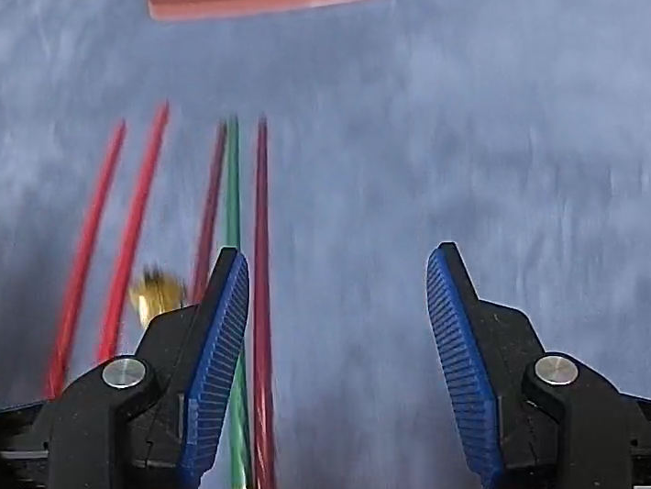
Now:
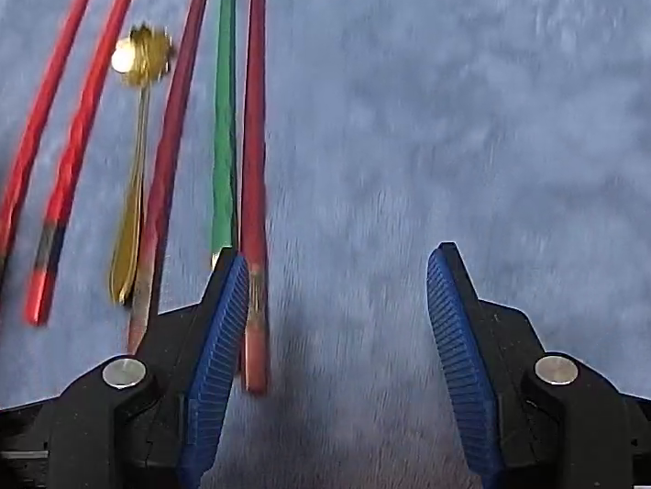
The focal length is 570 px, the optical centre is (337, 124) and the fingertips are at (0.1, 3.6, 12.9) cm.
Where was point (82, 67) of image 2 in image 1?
[100, 297]
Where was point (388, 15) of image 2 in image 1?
[382, 271]
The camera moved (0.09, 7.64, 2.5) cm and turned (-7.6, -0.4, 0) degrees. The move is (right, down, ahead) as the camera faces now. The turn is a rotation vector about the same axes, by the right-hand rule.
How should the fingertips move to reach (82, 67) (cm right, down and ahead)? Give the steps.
In image 1: (100, 297)
Lens distortion: too large to triangulate
Estimated depth: about 24.0 cm
Right of the camera: about -11.6 cm
Down from the camera: about -2.6 cm
Offset = (right, down, depth) - fingertips = (-11.6, -2.6, 24.0) - (0.1, 3.6, 12.9) = (-11.7, -6.2, 11.1) cm
Is that point where the fingertips would close? no
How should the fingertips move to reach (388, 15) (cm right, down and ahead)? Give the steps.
In image 1: (382, 271)
Lens distortion: small
With the camera's turn undone = (382, 271) rotated by (7.6, 0.4, 0) degrees = (385, 193)
Parallax in y = 193 - 15 = 178 px
Pixels from centre = 193 - 124 = 69 px
Depth = (focal length * move down - pixels from centre * move ahead) / parallax = (570 * 7.64 - 69 * 2.5) / 178 = (4354.8 - 172.5) / 178 = 4182.3 / 178 = 23.5 cm
Right of the camera = (x - centre x) * depth / focal length = (388 - 337) * 23.5 / 570 = 2.1 cm
Down from the camera = (y - centre y) * depth / focal length = (15 - 124) * 23.5 / 570 = -4.5 cm
Offset = (right, down, depth) - fingertips = (2.1, -4.5, 23.5) - (0.1, 3.6, 12.9) = (2.0, -8.1, 10.6) cm
Is that point where the fingertips would close? no
